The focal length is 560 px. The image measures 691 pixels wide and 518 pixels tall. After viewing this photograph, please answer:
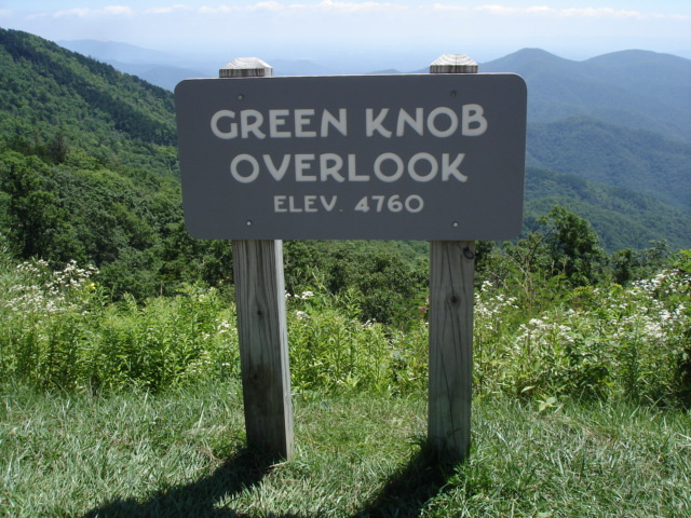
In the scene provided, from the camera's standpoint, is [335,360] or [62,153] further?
[62,153]

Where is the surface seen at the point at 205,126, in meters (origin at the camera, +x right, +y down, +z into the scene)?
(-0.49, -0.46, 1.95)

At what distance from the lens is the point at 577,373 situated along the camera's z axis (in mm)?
2744

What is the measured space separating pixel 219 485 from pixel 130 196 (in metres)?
50.5

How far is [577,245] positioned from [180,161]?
26.2m

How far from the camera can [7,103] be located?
71562 millimetres

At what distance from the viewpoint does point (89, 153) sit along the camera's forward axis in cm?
6141

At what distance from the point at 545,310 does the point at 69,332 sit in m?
3.12

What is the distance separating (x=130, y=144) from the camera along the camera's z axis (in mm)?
76312

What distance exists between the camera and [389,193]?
190cm

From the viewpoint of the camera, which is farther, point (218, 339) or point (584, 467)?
point (218, 339)

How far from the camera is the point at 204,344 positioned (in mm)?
3166

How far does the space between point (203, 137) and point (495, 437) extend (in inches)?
62.3

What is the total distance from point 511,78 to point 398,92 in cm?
36

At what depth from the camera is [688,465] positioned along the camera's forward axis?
194 cm

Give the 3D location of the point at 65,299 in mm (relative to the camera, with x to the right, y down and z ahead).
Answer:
(-2115, 306, 4199)

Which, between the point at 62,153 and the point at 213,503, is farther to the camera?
the point at 62,153

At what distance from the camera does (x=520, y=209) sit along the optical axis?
188 centimetres

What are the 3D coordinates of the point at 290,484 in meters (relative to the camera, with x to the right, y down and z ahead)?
(-0.20, 0.82, 2.02)

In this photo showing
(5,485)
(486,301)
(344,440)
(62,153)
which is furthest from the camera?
(62,153)

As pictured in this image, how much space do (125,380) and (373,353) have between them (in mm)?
1359

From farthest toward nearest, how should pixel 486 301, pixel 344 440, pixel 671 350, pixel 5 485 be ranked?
pixel 486 301 → pixel 671 350 → pixel 344 440 → pixel 5 485

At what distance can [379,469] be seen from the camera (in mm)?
2039
